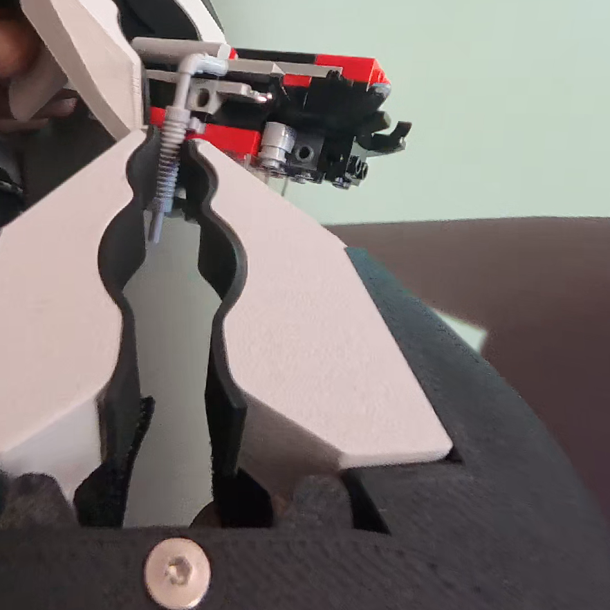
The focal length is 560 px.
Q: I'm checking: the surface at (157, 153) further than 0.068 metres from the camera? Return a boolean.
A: True
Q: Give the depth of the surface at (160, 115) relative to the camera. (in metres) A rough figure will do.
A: From the viewpoint of this photo, the surface at (160, 115) is 0.15 metres away.
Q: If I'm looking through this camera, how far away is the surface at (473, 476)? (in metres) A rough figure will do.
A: From the lens, the surface at (473, 476) is about 0.07 metres away.
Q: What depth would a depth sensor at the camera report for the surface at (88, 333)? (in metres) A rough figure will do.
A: Judging by eye, the surface at (88, 333) is 0.08 metres from the camera.
